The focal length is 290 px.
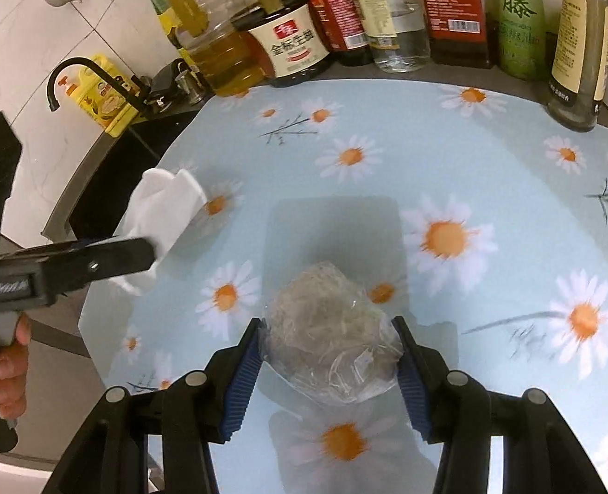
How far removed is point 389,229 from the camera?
17.7 cm

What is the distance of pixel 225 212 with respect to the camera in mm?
251

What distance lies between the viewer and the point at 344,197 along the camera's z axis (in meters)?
0.203

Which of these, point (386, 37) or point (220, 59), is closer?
point (386, 37)

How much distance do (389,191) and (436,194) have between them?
0.033 m

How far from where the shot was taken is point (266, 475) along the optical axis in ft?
0.441

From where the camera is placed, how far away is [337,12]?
8.77 inches

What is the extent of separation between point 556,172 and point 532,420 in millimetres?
185

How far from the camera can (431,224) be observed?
0.544ft

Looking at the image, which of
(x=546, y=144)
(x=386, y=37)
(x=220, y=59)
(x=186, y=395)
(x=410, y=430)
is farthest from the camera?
(x=220, y=59)

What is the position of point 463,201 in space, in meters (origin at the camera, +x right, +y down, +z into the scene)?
(0.103, -0.030, 0.163)

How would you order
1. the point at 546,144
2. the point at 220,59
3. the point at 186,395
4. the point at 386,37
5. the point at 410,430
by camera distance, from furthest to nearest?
1. the point at 220,59
2. the point at 386,37
3. the point at 546,144
4. the point at 410,430
5. the point at 186,395

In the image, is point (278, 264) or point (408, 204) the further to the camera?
point (278, 264)

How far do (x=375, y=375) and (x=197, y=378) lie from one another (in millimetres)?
60

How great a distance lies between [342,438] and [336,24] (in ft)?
1.196

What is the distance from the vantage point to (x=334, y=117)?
0.252m

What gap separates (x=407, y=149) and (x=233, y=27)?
0.842ft

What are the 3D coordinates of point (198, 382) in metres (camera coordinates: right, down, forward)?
(-0.032, 0.039, 0.073)

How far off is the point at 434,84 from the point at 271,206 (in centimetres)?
19.8

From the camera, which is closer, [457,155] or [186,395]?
[186,395]

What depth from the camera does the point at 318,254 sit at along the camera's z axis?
7.52 inches

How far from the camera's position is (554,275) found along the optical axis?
117mm

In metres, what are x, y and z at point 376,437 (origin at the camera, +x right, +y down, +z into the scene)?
(0.037, 0.102, 0.124)
